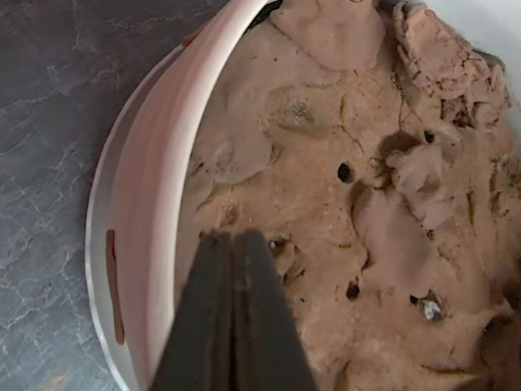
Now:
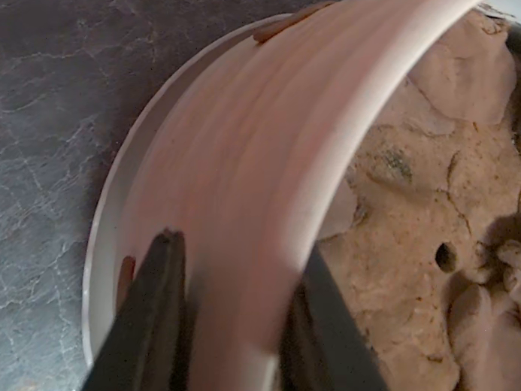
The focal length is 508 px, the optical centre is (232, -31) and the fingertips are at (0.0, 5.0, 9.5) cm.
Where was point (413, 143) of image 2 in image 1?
[310, 95]
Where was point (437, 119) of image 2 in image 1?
[326, 73]
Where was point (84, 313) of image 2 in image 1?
[92, 306]
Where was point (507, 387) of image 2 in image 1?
[405, 257]
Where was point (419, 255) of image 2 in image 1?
[323, 174]
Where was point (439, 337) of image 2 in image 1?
[346, 230]
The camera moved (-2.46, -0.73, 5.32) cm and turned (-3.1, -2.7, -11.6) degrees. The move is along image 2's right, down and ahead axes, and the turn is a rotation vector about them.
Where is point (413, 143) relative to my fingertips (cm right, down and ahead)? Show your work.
In image 1: (310, 95)
Lens distortion: small
Without the rotation = (310, 95) rotated by (3.1, 2.7, 11.6) degrees = (309, 83)
Shift in x = 309 - 413 = -104 px
Pixels from centre = 309 - 232 = 77 px
Depth = (focal length * move right - pixels from centre * move ahead) / shift = (508 * (-2.46) - 77 * 5.32) / (-104) = (-1249.68 - 409.64) / (-104) = -1659.32 / (-104) = 16.0 cm
Right of the camera ~ 5.7 cm
Down from the camera ~ 5.1 cm
Offset = (right, down, depth) - fingertips = (5.7, 5.1, 16.0) - (0.0, 5.0, 9.5) = (5.7, 0.1, 6.5) cm
Between the fingers? no
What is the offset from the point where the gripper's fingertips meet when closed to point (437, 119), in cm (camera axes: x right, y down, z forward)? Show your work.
In image 1: (326, 73)
Lens distortion: small
Without the rotation = (326, 73) rotated by (3.1, 2.7, 11.6) degrees = (330, 65)
Shift in x = 330 - 437 = -107 px
Pixels from centre = 330 - 232 = 98 px
Depth = (focal length * move right - pixels from centre * move ahead) / shift = (508 * (-2.46) - 98 * 5.32) / (-107) = (-1249.68 - 521.36) / (-107) = -1771.04 / (-107) = 16.6 cm
Right of the camera ~ 6.7 cm
Down from the camera ~ 4.6 cm
Offset = (right, down, depth) - fingertips = (6.7, 4.6, 16.6) - (0.0, 5.0, 9.5) = (6.7, -0.4, 7.1) cm
Between the fingers? no
